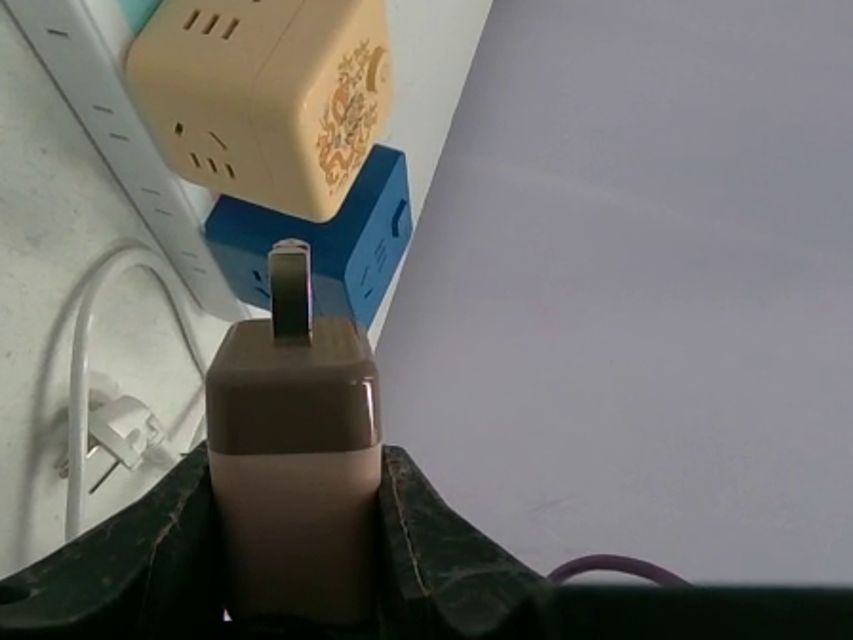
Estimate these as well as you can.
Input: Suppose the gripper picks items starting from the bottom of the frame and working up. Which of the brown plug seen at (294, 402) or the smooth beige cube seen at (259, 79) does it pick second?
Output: the smooth beige cube
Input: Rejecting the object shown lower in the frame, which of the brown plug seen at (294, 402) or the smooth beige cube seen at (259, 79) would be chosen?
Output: the smooth beige cube
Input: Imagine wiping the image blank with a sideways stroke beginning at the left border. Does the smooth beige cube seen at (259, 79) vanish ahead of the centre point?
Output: yes
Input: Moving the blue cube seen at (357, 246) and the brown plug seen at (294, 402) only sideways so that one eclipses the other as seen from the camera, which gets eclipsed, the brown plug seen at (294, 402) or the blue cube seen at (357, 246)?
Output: the blue cube
